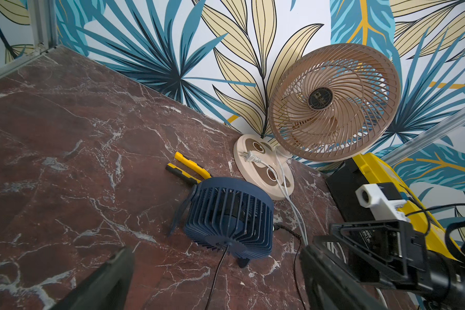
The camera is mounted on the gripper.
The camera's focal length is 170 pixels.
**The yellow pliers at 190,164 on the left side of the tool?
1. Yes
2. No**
1

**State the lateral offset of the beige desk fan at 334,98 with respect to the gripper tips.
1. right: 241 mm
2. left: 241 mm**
1

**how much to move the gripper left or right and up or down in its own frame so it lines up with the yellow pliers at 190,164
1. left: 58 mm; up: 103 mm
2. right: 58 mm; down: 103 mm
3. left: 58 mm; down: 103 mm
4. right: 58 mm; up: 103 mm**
3

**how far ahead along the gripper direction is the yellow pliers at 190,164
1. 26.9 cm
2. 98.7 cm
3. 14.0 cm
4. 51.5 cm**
1

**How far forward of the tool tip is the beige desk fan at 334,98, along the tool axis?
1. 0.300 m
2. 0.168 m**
1

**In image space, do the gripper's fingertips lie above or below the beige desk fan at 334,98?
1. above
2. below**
2

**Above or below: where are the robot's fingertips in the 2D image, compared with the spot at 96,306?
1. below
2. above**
2

